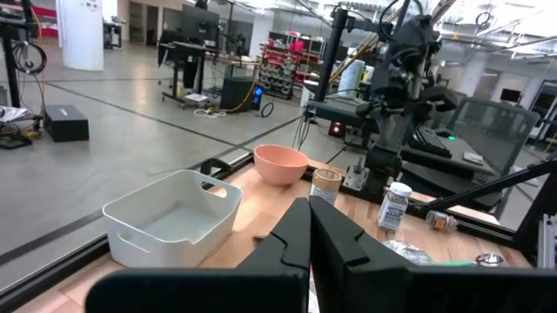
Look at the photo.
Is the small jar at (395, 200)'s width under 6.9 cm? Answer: yes
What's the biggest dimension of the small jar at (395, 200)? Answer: 11.7 cm
